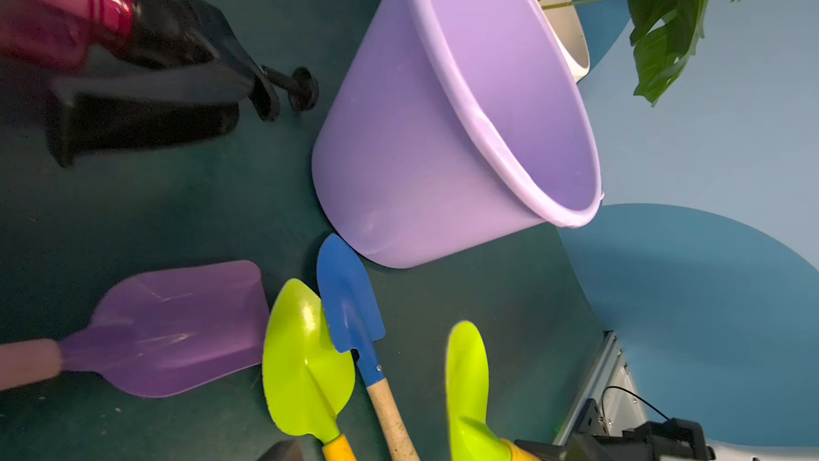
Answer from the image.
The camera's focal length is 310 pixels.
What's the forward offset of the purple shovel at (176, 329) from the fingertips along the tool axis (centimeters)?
8.5
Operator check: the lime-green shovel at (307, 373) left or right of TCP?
left
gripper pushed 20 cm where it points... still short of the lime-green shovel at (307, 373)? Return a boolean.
False
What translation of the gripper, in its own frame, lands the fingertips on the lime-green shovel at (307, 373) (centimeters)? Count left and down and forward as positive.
[9.2, 7.6, 10.5]
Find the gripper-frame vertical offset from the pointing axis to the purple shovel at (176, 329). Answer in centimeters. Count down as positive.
2.4
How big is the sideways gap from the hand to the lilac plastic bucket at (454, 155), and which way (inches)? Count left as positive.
-0.4
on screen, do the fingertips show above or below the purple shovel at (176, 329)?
Below
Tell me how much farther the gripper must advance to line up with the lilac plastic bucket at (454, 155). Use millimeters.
104
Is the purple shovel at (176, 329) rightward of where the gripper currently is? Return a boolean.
False
